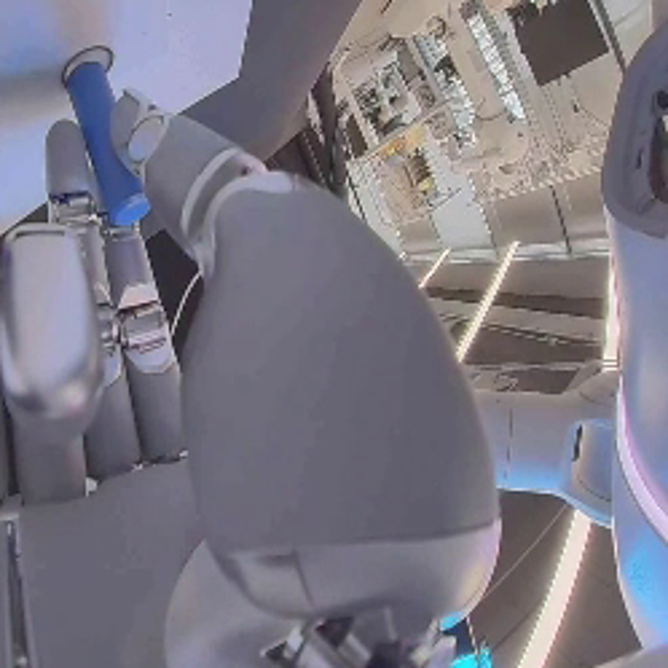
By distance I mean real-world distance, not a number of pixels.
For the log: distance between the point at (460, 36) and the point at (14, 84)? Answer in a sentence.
The point at (460, 36) and the point at (14, 84) sit about 324.2cm from each other.
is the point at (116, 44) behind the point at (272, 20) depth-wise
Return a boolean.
false
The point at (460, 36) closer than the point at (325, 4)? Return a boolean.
false
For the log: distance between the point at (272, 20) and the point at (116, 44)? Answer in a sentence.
The distance from the point at (272, 20) to the point at (116, 44) is 10.9cm.
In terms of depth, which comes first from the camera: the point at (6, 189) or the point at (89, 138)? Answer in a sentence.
For the point at (6, 189) versus the point at (89, 138), closer to the camera is the point at (89, 138).
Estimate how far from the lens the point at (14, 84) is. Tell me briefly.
The point at (14, 84) lies at roughly 7.3cm from the camera.
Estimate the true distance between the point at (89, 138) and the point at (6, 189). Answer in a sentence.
The Euclidean distance from the point at (89, 138) to the point at (6, 189) measures 8.4cm.
